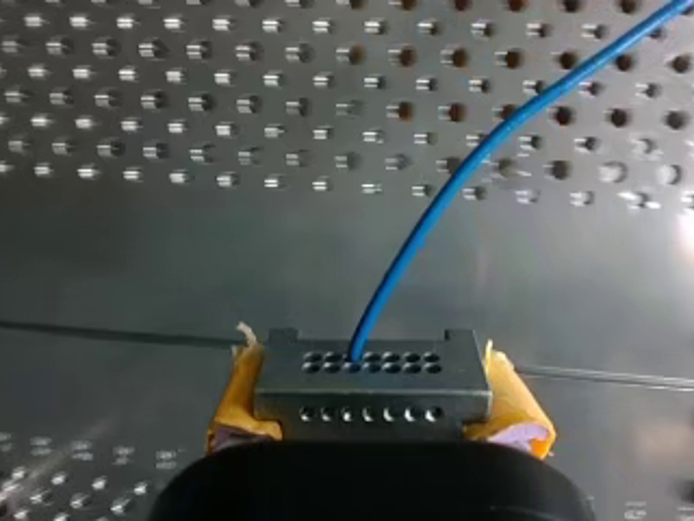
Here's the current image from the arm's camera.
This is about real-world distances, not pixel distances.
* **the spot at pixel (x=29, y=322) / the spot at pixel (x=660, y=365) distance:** 0.266 m
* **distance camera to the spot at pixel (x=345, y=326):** 0.269 m
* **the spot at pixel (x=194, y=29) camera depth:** 0.263 m
